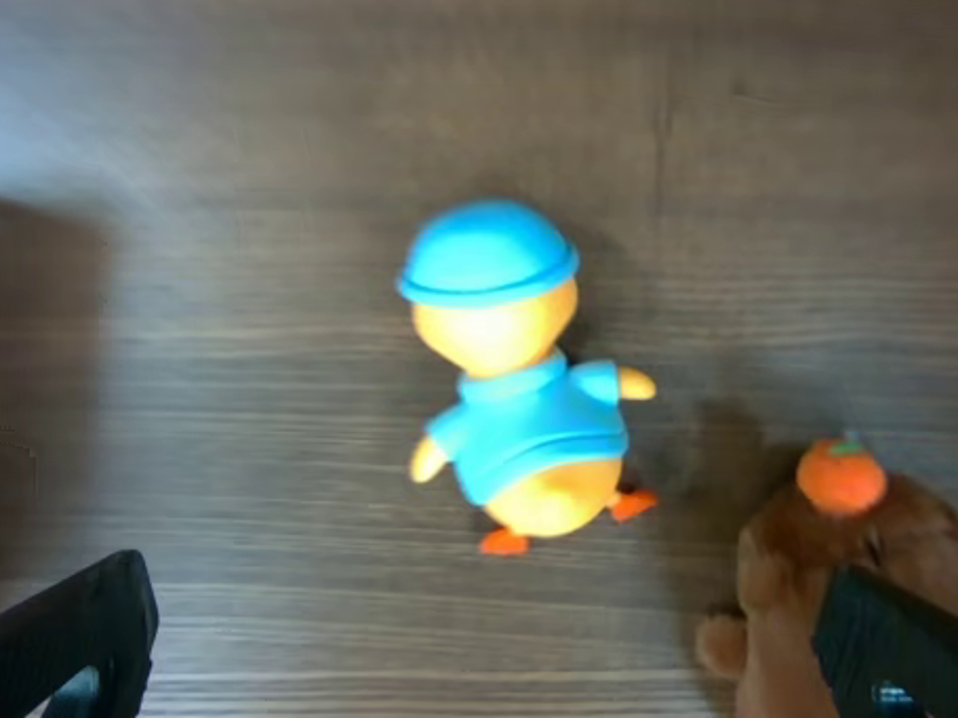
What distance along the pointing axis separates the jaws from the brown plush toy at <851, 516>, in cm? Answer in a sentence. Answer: The forward distance from the fingertips along the gripper's axis to the brown plush toy at <851, 516> is 8.8 centimeters.
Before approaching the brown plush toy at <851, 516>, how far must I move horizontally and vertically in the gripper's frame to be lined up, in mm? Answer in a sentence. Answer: Aligning the claw with the brown plush toy at <851, 516> in the tool frame takes 103 millimeters to the right and 59 millimeters down.
